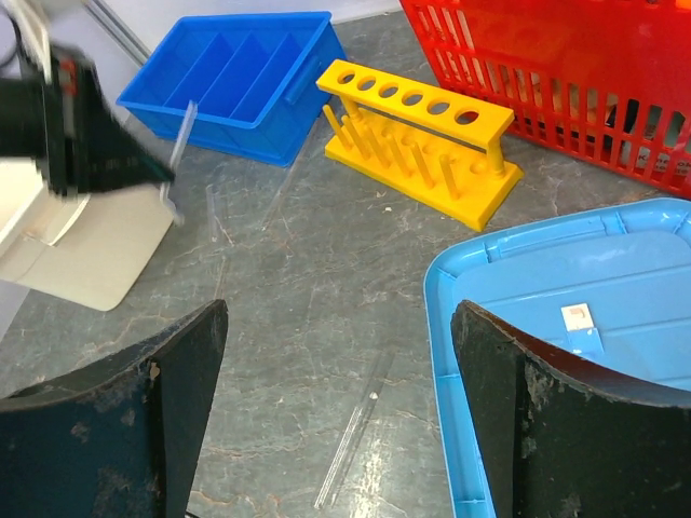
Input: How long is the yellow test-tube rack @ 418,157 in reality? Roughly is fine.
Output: 0.24 m
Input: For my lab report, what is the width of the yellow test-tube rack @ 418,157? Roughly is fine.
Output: 0.11 m
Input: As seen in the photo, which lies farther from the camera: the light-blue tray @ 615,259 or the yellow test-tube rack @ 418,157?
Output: the yellow test-tube rack
